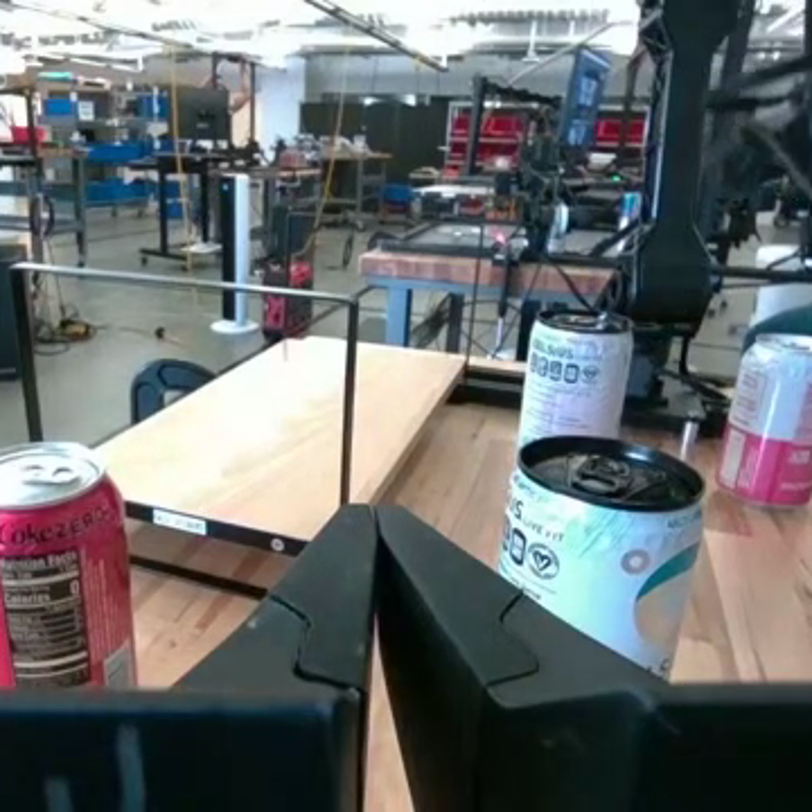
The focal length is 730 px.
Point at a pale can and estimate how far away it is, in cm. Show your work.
Pixel: (603, 510)
Opposite edges: (507, 527), (691, 569)
Size in pixels = sqrt((691 - 507)^2 + (569 - 527)^2) = 189 px
Actual size: about 5.3 cm
Depth = focal length * actual size / size in pixels = 730 * 5.3 / 189 = 20.5 cm
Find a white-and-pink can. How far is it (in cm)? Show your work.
Pixel: (792, 364)
Opposite edges: (759, 504), (801, 338)
Size in pixels = sqrt((801 - 759)^2 + (504 - 338)^2) = 171 px
Actual size: about 12.8 cm
Depth = focal length * actual size / size in pixels = 730 * 12.8 / 171 = 54.6 cm
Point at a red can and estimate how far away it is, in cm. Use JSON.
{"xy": [41, 542], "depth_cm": 26.4}
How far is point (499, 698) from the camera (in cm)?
5.7
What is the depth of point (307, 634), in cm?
6.6
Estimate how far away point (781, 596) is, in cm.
44.0
